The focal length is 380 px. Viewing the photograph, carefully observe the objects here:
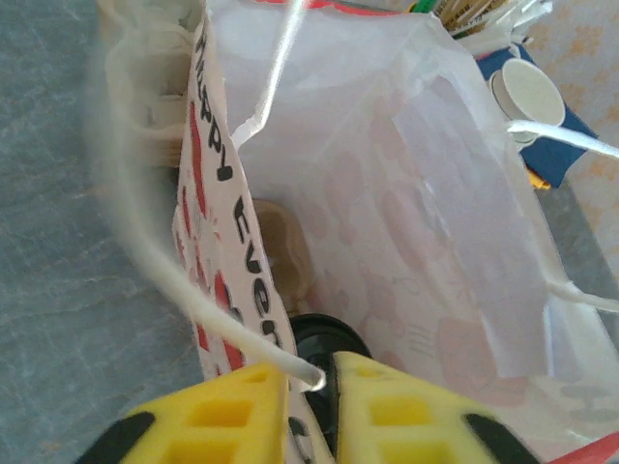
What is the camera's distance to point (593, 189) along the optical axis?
67.2 cm

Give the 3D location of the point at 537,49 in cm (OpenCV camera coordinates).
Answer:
(45.6, -36.0, 73.9)

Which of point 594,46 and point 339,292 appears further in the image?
point 594,46

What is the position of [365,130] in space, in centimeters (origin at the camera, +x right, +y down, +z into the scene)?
(3.9, -6.6, 24.4)

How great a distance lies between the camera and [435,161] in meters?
0.203

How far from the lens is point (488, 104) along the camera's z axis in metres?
0.173

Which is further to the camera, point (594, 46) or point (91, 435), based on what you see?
point (594, 46)

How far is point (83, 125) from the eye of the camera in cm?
36.7

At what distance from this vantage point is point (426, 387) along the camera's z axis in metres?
0.072

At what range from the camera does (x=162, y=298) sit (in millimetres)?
340

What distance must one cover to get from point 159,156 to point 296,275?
0.538 ft

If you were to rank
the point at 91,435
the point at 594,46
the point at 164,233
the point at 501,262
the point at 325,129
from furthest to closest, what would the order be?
the point at 594,46
the point at 164,233
the point at 91,435
the point at 325,129
the point at 501,262

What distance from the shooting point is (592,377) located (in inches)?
5.88

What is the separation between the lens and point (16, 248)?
310 millimetres

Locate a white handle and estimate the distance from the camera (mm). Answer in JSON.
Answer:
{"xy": [291, 367], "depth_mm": 83}

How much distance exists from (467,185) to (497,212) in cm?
2.1

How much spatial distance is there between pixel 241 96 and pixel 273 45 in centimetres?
3.6

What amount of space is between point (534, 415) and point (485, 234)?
0.284 feet
